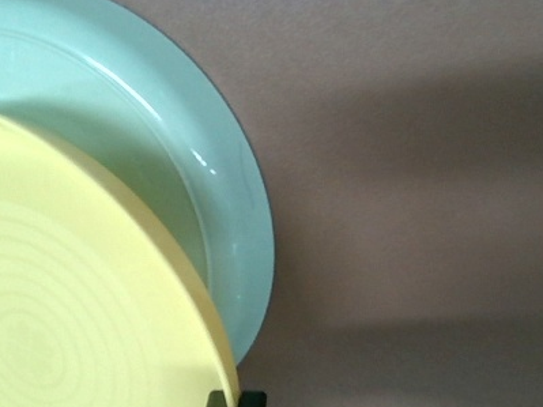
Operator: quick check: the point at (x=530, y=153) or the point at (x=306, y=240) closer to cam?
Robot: the point at (x=530, y=153)
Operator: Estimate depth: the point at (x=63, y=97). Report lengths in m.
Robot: approximately 0.170 m
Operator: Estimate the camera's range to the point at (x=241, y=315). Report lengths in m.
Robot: approximately 0.181 m
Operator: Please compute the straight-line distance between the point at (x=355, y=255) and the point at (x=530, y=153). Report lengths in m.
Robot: approximately 0.061 m
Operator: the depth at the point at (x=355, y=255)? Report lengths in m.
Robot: approximately 0.174 m
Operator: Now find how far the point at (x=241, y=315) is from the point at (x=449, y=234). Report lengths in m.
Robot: approximately 0.074 m
